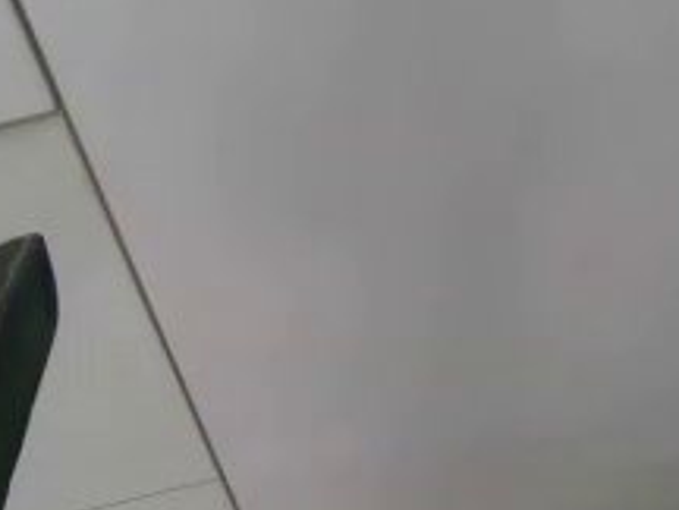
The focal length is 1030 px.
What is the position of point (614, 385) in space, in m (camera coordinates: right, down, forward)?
(0.129, 0.062, 0.484)

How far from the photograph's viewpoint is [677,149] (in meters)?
0.385

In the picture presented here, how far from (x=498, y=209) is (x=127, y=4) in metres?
0.157

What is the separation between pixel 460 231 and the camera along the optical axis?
1.281 feet

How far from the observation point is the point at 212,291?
38.4 cm

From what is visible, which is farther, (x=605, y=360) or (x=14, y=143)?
(x=605, y=360)

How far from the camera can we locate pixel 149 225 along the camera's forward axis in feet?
1.164

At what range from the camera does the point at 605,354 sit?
0.466 m

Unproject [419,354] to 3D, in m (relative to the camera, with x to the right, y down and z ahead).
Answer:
(0.033, 0.042, 0.436)

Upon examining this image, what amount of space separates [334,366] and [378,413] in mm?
43

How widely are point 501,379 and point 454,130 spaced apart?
14.9cm

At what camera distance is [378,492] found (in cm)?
50.4

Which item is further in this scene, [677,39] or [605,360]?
[605,360]

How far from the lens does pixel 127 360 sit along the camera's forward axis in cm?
40.2

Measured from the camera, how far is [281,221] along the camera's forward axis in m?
0.367

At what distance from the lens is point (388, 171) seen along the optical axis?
1.184 ft

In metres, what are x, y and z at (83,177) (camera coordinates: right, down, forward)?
(-0.082, -0.024, 0.337)

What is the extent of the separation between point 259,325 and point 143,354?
0.046 m

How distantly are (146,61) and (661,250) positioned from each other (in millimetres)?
227

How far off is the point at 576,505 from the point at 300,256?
0.266 m
